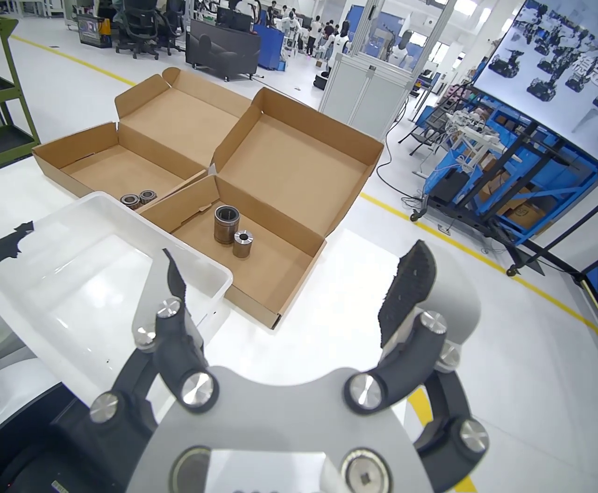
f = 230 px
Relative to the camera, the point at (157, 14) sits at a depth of 105.2 in.
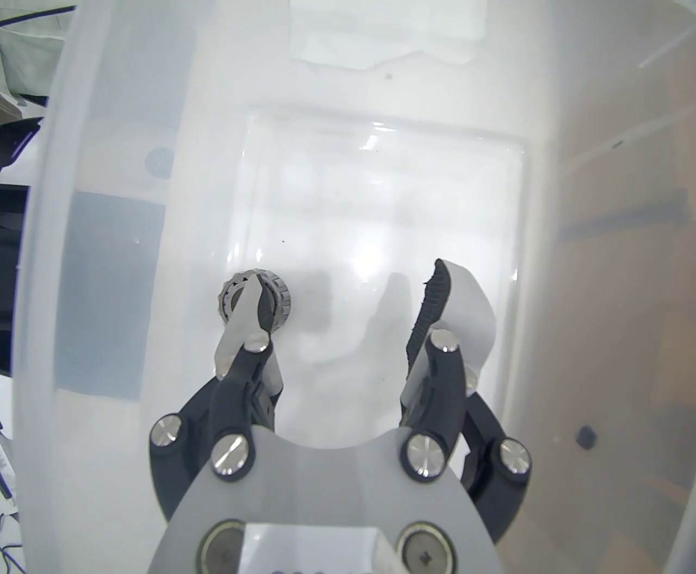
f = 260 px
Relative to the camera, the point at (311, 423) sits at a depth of 5.8 in.
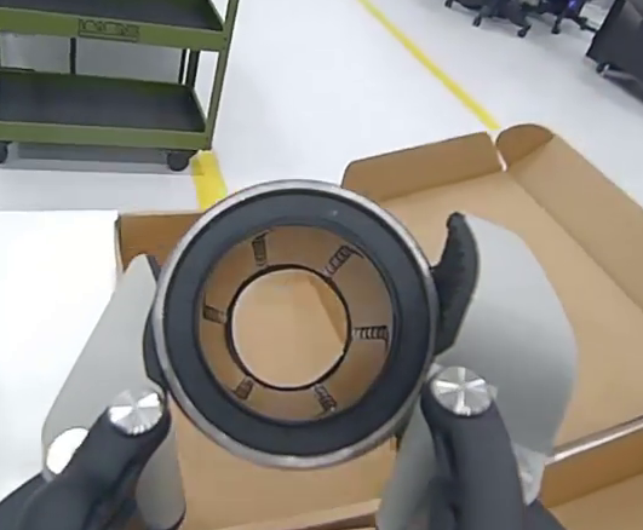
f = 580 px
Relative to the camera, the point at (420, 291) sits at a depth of 4.2 in.
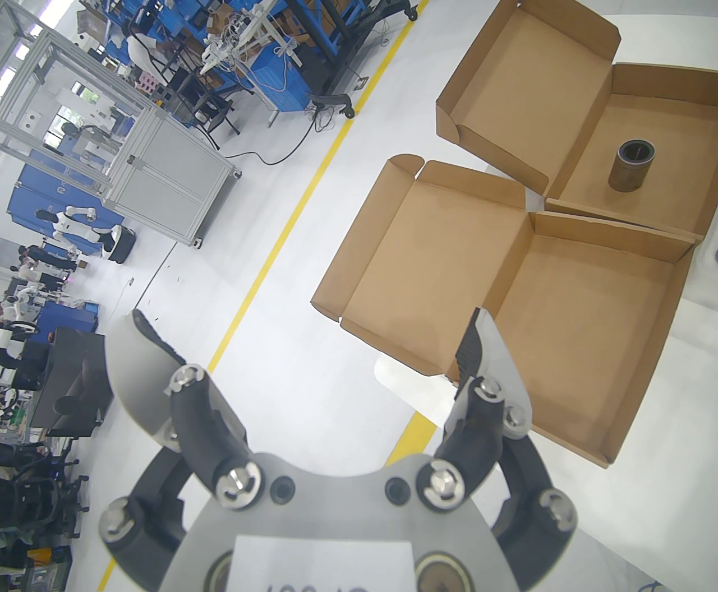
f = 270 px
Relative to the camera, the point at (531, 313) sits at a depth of 17.0 in.
